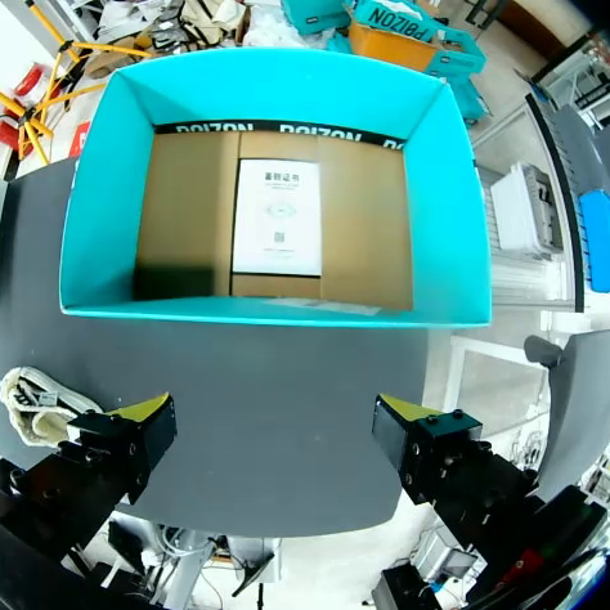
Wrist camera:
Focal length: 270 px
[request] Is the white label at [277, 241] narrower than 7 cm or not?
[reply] no
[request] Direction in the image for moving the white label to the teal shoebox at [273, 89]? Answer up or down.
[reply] up
